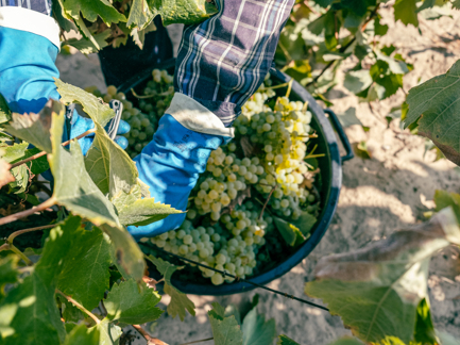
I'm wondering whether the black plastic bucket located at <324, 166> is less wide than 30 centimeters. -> Nope
